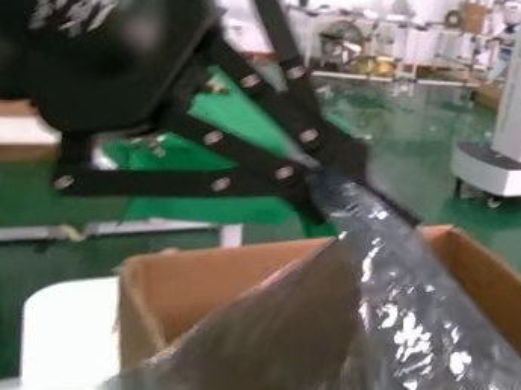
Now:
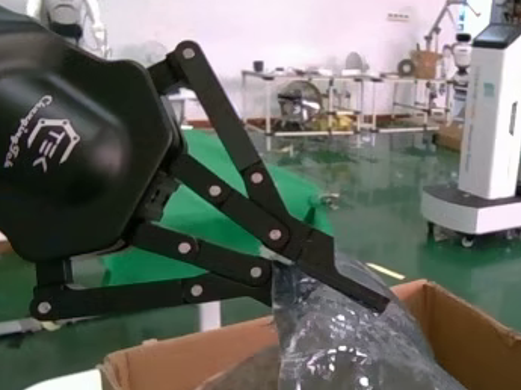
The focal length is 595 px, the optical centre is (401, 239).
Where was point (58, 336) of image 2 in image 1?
[82, 247]
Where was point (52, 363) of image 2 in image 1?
[74, 269]
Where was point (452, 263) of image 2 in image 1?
[475, 222]
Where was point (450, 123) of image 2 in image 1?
[491, 81]
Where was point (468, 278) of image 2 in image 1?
[490, 240]
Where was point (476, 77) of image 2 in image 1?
out of view
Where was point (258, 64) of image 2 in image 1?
out of view
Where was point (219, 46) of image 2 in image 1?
out of view
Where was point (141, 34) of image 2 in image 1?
out of view
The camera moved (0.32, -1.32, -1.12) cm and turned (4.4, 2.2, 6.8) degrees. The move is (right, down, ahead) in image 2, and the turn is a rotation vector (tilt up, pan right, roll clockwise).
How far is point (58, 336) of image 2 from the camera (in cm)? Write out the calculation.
Same point in image 1: (82, 247)
Lens distortion: small
With the camera's turn undone = (82, 247) rotated by (-4.4, -2.2, -6.8) degrees = (56, 334)
Parallax in x = 56 - 58 = -2 px, too small to triangulate
Depth ≈ 221.3 cm
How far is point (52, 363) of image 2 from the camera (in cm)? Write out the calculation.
Same point in image 1: (74, 269)
Lens distortion: too large to triangulate
Depth ≈ 203.7 cm
